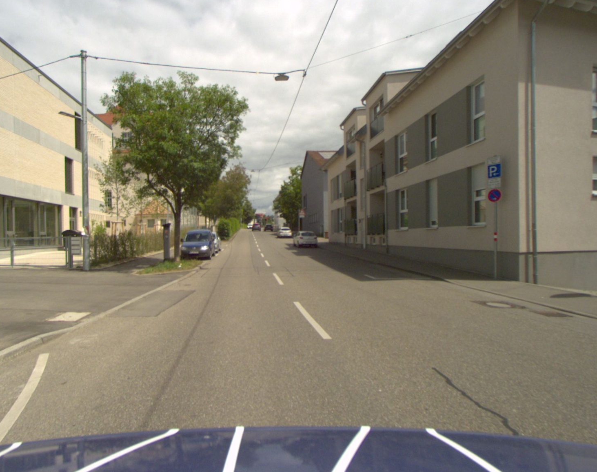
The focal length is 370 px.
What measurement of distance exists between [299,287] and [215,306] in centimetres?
353

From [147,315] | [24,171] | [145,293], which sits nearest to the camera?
[147,315]

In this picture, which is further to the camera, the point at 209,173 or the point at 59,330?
the point at 209,173

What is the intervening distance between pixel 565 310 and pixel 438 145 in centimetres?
946

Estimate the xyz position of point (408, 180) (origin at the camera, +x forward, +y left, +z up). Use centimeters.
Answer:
(1945, -513, 274)

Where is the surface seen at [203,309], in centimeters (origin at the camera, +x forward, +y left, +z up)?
(804, 220, -164)

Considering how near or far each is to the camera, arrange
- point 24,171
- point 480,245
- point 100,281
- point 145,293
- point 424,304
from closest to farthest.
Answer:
1. point 424,304
2. point 145,293
3. point 100,281
4. point 480,245
5. point 24,171

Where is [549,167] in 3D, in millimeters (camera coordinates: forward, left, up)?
(12436, -7227, 2033)

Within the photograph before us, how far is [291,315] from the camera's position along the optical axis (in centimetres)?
749

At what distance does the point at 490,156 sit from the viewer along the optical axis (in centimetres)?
1297

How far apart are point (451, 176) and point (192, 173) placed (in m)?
10.2

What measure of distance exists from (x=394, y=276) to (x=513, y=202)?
14.9 feet

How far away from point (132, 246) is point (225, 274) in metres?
6.83

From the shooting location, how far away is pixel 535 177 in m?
12.0

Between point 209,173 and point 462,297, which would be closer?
point 462,297

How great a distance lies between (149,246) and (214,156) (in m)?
9.36

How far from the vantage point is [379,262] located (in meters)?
19.0

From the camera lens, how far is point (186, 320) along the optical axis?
276 inches

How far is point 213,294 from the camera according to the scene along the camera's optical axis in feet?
33.3

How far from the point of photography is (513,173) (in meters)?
12.3

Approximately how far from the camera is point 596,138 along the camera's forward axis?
43.7 ft

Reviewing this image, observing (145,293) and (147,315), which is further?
(145,293)

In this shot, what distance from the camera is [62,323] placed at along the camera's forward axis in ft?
21.4
